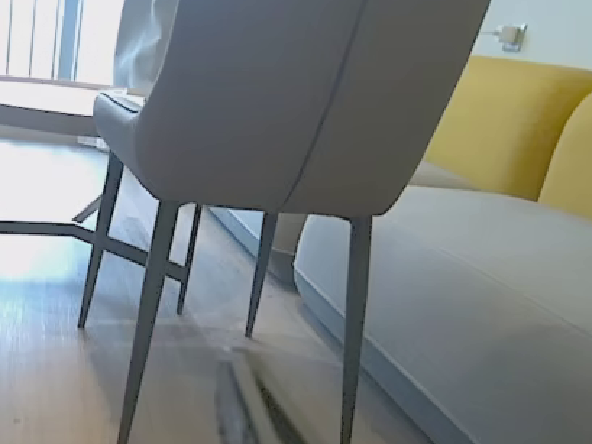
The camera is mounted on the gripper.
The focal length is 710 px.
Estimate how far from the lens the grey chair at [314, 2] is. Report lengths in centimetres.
Close to 94.8 cm.

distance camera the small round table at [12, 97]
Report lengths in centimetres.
Around 156.6 cm.

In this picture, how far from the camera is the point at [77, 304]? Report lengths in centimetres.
163.7 cm from the camera.

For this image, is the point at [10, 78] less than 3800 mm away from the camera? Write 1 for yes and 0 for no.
1

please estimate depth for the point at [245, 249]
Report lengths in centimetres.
About 232.4 cm.

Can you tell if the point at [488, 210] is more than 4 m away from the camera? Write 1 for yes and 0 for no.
0

